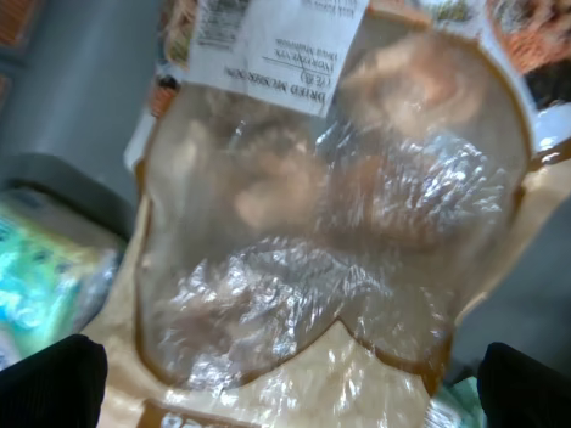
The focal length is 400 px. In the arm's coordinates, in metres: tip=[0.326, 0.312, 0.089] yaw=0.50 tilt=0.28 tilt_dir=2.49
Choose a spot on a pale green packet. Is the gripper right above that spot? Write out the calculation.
Pale green packet: pixel (39, 257)
Where the gripper would land: (305, 271)
Offset right in the image ≈ -0.095 m
Offset up in the image ≈ 0.010 m
Image right, in the arm's axes = (cos(yaw), sin(yaw)) = (cos(0.50), sin(0.50)) = (0.878, 0.479)
Image up, in the arm's axes = (-sin(yaw), cos(yaw)) = (-0.479, 0.878)
Move = offset right × image right + offset up × image up = -0.095 × (0.878, 0.479) + 0.010 × (-0.479, 0.878) = (-0.088, -0.037) m
Goal = tip + move = (0.326, 0.312) + (-0.088, -0.037) = (0.238, 0.275) m
Length of the move = √((-0.088)² + (-0.037)²) = 0.095 m
Lined up (within 0.02 m)? 0.095 ≥ 0.02, so no
